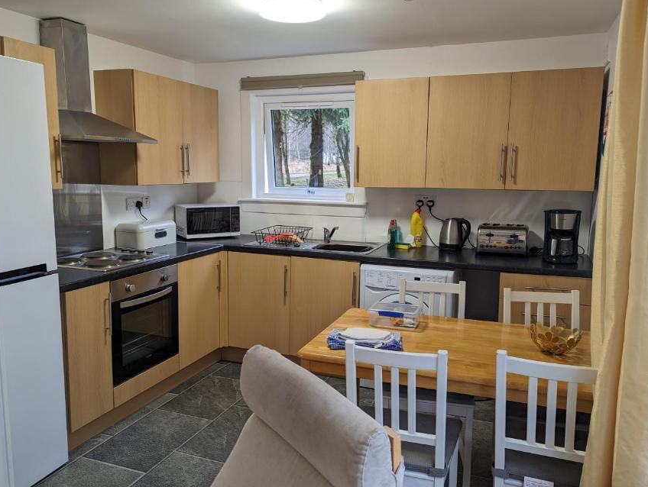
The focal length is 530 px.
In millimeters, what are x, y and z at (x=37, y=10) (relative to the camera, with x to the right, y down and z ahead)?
(-1655, -1350, 3049)

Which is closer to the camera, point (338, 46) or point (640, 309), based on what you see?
point (640, 309)

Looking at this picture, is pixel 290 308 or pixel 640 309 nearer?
pixel 640 309

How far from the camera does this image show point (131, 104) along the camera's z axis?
3499 mm

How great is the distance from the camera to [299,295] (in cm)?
380

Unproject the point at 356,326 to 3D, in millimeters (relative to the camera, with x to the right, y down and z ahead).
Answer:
(152, 388, 2482)

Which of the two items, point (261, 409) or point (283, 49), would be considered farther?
point (283, 49)

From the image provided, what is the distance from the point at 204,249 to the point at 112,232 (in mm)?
678

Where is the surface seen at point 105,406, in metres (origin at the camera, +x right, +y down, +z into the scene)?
(-1.22, 0.91, 2.95)

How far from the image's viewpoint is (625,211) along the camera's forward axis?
1530 millimetres

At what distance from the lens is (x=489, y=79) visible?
3463 millimetres

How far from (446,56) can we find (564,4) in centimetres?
107

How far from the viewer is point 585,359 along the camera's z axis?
2139 mm

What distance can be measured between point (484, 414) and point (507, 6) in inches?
94.5

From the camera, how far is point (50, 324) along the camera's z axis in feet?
8.12

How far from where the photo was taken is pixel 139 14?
310 centimetres

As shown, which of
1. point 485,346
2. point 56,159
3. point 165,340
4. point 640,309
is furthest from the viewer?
point 165,340

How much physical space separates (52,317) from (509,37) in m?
3.30

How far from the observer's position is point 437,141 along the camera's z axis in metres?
3.62

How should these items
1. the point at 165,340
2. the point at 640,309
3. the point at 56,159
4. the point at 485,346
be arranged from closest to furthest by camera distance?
the point at 640,309 → the point at 485,346 → the point at 56,159 → the point at 165,340

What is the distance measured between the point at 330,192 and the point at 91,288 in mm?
2187

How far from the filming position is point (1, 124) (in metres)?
2.21

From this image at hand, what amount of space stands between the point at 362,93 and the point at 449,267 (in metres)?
1.38
